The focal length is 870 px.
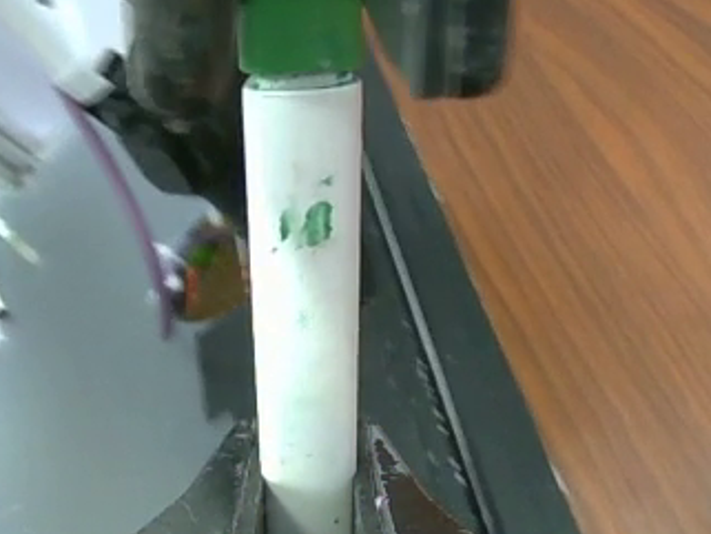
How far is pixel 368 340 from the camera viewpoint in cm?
43.8

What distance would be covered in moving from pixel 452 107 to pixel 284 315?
0.414 m

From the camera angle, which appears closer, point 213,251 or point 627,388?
point 627,388

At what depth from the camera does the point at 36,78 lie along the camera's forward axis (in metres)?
0.749

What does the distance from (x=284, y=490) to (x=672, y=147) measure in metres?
0.334

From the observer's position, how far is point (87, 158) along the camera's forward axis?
721 millimetres

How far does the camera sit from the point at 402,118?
52.4cm

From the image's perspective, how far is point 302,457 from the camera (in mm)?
110

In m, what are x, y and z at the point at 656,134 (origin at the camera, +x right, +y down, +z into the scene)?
(0.137, -0.060, 0.407)

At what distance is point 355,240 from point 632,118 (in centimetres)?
35.1

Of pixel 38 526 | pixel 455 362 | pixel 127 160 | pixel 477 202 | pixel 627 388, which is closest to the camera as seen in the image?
pixel 627 388

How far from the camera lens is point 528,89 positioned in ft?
1.546

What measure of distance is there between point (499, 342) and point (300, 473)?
0.295 metres

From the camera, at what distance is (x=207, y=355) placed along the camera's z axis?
49.8 cm

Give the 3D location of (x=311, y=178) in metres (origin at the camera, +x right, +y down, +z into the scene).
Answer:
(-0.005, -0.009, 0.094)

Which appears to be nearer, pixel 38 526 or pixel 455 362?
pixel 455 362

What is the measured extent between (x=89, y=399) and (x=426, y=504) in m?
0.479

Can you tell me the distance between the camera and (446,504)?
36.3 cm

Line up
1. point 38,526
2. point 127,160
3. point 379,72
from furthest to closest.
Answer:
point 127,160, point 379,72, point 38,526

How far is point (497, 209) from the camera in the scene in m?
0.439

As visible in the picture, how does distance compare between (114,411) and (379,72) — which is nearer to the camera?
(114,411)

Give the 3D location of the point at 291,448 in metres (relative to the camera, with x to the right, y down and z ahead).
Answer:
(-0.008, 0.023, 0.109)

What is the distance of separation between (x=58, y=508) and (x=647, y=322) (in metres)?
0.350
